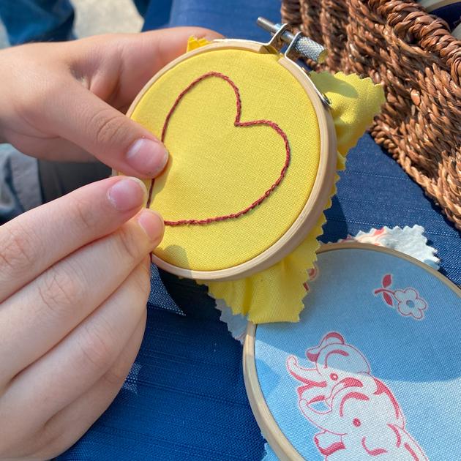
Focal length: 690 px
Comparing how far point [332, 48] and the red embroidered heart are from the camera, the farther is point [332, 48].
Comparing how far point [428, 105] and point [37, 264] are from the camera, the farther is point [428, 105].
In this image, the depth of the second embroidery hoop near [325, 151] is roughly 0.285 meters.
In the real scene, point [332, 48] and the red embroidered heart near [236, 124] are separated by 0.115 meters, point to point.
